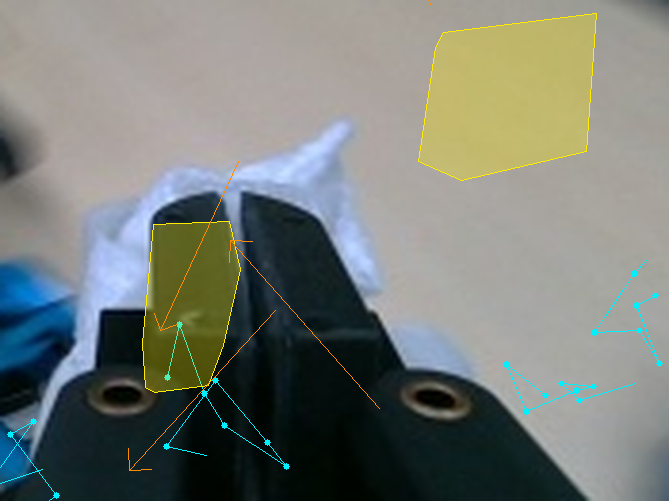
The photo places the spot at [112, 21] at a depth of 43.0 cm.
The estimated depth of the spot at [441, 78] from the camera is 44.6 cm.
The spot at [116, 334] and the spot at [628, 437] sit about 27.6 cm from each other.
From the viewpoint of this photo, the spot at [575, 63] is 47.5 cm away.
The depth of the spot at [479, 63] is 46.0 cm.
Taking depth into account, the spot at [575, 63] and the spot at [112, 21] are 24.8 cm apart.
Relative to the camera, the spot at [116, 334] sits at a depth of 8.3 cm.
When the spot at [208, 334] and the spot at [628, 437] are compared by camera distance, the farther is the spot at [628, 437].
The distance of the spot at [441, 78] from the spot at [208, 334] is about 38.9 cm.
